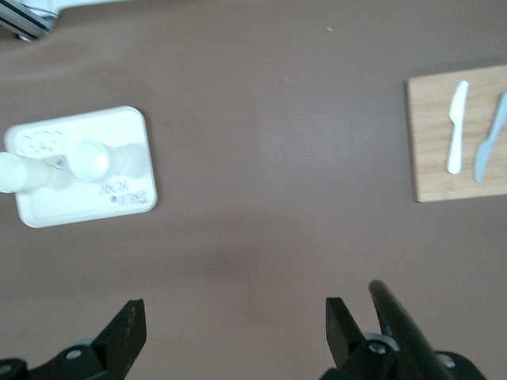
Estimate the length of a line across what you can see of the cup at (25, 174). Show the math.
Real size ≈ 6.7 cm
Endpoints: (25, 156), (25, 190)
Apparent size = 190 - 156 = 34 px
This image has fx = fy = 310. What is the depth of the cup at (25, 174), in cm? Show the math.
Distance from the camera = focal length * real size / apparent size = 310 * 6.7 / 34 = 61.1 cm
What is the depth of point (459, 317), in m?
0.608
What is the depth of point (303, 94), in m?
0.608
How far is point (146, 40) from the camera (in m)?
0.626
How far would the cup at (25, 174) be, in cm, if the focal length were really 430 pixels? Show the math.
Distance from the camera = focal length * real size / apparent size = 430 * 6.7 / 34 = 84.7 cm
